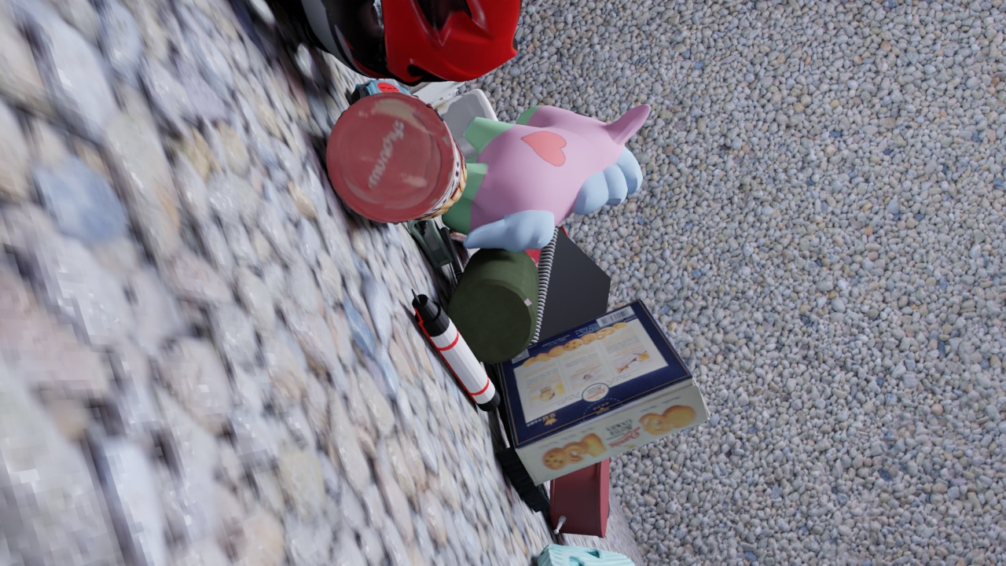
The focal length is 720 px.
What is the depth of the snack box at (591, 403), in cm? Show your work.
Opposite edges: (513, 449), (691, 374)
Actual span ~ 15.9 cm
Span in pixels = sqrt((691 - 513)**2 + (449 - 374)**2) = 193 px
Depth = focal length * actual span / span in pixels = 720 * 15.9 / 193 = 59.3 cm
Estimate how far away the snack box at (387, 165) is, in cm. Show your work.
Opposite edges: (326, 164), (465, 164)
Actual span ~ 8.8 cm
Span in pixels = 465 - 326 = 139 px
Depth = focal length * actual span / span in pixels = 720 * 8.8 / 139 = 45.6 cm
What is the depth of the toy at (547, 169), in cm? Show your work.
Opposite edges: (443, 220), (649, 106)
Actual span ~ 21.6 cm
Span in pixels = sqrt((649 - 443)**2 + (220 - 106)**2) = 235 px
Depth = focal length * actual span / span in pixels = 720 * 21.6 / 235 = 66.2 cm
